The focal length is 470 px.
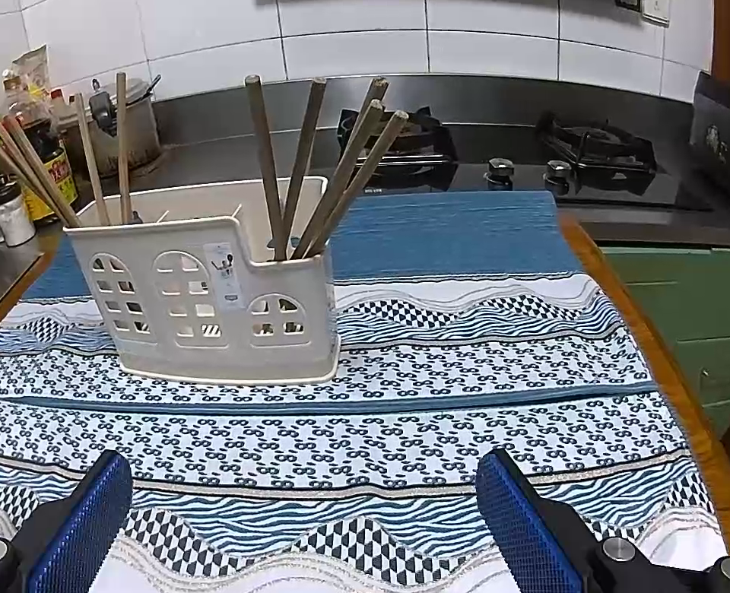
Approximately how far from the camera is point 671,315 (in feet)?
2.401

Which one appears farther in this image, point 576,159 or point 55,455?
point 576,159

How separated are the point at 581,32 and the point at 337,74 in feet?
2.030

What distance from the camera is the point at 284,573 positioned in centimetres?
23.4

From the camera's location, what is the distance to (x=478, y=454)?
11.87 inches

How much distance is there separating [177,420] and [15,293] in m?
0.400

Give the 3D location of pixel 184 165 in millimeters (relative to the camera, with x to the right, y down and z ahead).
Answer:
(-370, -281, 905)

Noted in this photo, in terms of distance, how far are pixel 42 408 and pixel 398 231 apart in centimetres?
41.7

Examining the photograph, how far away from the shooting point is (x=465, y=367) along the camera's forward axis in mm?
362

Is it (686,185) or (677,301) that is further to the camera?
(686,185)

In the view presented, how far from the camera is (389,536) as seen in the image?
25.3 cm

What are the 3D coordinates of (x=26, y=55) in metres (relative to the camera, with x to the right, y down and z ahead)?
(-0.780, -0.609, 0.795)

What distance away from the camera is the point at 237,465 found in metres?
0.297

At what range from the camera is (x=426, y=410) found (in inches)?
13.13

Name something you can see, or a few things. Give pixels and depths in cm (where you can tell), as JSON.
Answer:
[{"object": "gas hob", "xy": [569, 161]}, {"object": "patterned blue tablecloth", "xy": [303, 442], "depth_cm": 31.4}, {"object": "cream plastic utensil holder", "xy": [211, 302], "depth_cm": 31.4}]

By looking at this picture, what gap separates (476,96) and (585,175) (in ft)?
1.182

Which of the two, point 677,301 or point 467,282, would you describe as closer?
point 467,282

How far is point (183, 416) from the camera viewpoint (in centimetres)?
33.4
